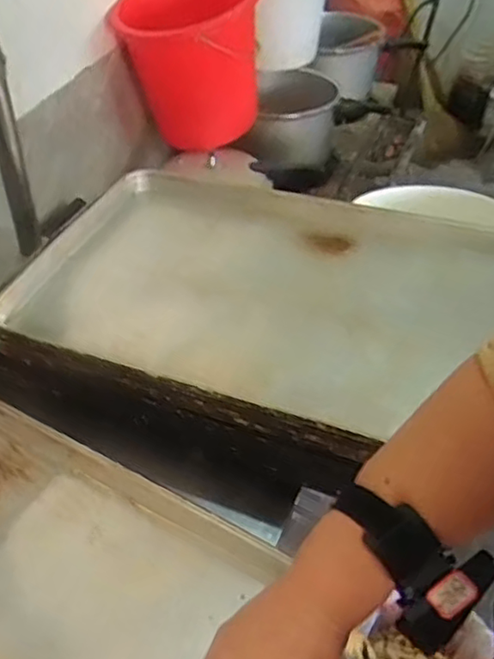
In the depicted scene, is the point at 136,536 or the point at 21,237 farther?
the point at 21,237

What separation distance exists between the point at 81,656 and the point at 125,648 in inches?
1.39

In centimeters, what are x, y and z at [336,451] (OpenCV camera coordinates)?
(8.4, 12.1, 61.9)

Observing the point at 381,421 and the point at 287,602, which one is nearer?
the point at 287,602

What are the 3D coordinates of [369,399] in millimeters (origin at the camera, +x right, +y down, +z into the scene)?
(123, 77, 671)

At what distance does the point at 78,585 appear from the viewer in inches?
19.44

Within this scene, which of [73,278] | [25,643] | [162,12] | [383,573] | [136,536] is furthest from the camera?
[162,12]

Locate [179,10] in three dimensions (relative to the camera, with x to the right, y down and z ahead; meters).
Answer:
(-0.158, -0.685, 1.508)

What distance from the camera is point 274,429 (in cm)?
63.4

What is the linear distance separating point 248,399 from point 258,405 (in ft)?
0.050

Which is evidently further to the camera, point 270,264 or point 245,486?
point 270,264

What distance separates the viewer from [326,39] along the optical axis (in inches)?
84.35

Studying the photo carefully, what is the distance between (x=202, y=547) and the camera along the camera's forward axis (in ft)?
1.715

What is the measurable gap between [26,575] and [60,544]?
38 mm

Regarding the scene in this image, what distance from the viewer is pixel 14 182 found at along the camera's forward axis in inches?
36.65

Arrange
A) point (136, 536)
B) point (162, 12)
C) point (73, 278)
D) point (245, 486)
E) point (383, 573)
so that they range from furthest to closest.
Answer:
point (162, 12)
point (73, 278)
point (245, 486)
point (136, 536)
point (383, 573)

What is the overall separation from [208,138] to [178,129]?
8.2 cm

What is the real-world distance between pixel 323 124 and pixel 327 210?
3.149 feet

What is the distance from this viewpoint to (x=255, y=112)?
5.577 feet

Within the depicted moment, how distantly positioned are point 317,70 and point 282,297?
4.700ft

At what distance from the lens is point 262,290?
32.96 inches

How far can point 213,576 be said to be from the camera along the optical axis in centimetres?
50.6

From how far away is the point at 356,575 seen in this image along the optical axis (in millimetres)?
382
